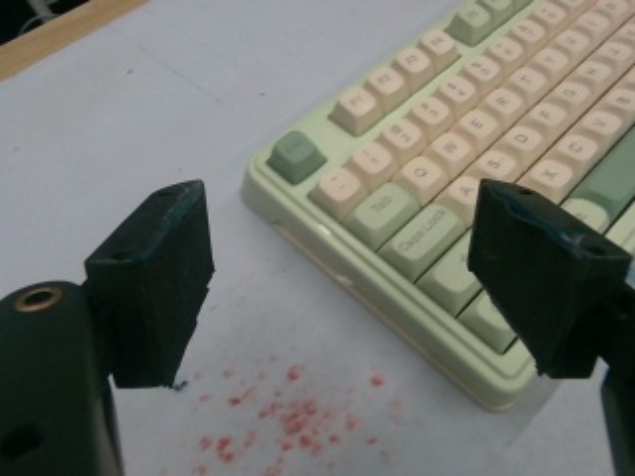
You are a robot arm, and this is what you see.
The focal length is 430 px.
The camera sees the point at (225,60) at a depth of 11.5 in.
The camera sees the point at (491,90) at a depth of 7.9 in.
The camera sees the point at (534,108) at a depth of 7.5 in.
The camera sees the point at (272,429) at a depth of 6.2 in.
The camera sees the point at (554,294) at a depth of 3.1 in.
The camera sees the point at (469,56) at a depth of 8.5 in.
